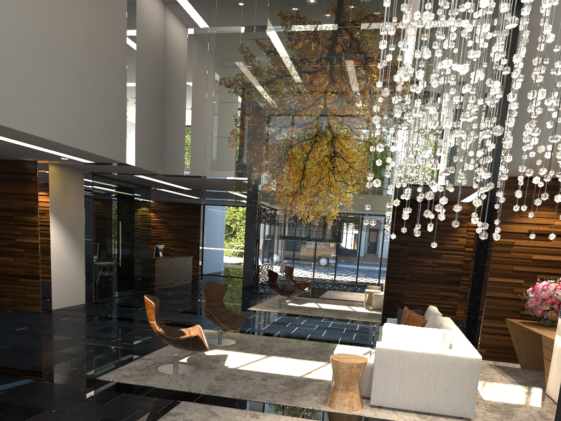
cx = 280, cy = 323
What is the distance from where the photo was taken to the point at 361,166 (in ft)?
25.6

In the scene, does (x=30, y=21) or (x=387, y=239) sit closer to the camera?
(x=30, y=21)

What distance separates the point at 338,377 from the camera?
483 centimetres

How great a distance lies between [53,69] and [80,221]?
4.04m

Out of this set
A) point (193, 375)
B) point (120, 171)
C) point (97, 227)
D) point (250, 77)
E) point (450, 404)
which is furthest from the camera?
point (97, 227)

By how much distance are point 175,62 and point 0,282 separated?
545 cm

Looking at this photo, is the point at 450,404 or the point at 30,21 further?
the point at 30,21

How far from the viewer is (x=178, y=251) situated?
19.1 meters

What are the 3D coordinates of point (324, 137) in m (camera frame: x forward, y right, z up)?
(7.87, 0.73, 3.11)

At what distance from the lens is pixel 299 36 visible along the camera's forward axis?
7.70 m

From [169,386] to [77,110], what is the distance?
177 inches

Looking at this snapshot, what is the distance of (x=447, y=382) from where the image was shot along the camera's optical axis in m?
4.74

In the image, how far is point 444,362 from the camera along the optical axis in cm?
471

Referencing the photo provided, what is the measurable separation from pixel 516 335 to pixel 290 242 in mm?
4351

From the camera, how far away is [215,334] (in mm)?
8054

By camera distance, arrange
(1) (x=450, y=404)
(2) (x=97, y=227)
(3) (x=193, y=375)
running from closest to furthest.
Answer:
(1) (x=450, y=404) → (3) (x=193, y=375) → (2) (x=97, y=227)

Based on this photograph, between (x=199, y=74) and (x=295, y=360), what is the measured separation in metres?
6.06

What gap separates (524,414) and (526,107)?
3.89 m

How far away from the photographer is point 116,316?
30.0 ft

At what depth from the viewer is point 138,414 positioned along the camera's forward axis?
174 inches

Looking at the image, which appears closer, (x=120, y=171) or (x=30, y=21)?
(x=30, y=21)

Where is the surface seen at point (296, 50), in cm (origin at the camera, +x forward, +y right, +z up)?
(774, 26, 449)

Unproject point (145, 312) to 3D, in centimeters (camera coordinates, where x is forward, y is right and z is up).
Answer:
(984, -281, 25)
